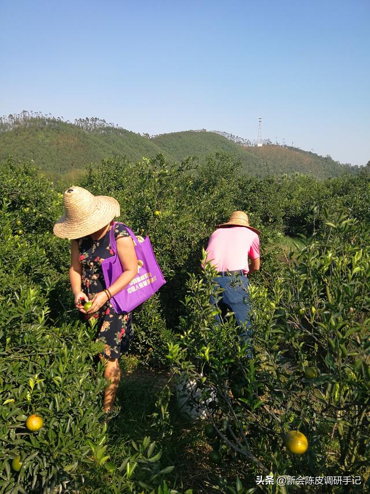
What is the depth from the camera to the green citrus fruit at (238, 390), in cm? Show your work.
Edges: (236, 384), (236, 398)
True span across the view ≈ 7.1 cm
Span in pixels = 398 − 384 = 14 px
Focal length ≈ 350 px
Distance = focal length × true span ÷ span in pixels = 350 × 7.1 ÷ 14 = 177.5 cm
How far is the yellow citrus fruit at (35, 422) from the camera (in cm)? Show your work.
Edges: (25, 423), (43, 423)
True span across the view ≈ 7.5 cm
Span in pixels = 43 − 25 = 18 px
Distance = focal length × true span ÷ span in pixels = 350 × 7.5 ÷ 18 = 145.8 cm
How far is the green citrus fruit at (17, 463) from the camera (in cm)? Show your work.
Edges: (17, 455), (17, 471)
True span across the view ≈ 6.5 cm
Span in pixels = 471 − 455 = 16 px
Distance = focal length × true span ÷ span in pixels = 350 × 6.5 ÷ 16 = 142.2 cm
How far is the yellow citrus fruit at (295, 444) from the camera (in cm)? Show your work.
Edges: (296, 430), (296, 454)
True span across the view ≈ 8.7 cm
Span in pixels = 454 − 430 = 24 px
Distance = focal length × true span ÷ span in pixels = 350 × 8.7 ÷ 24 = 126.9 cm
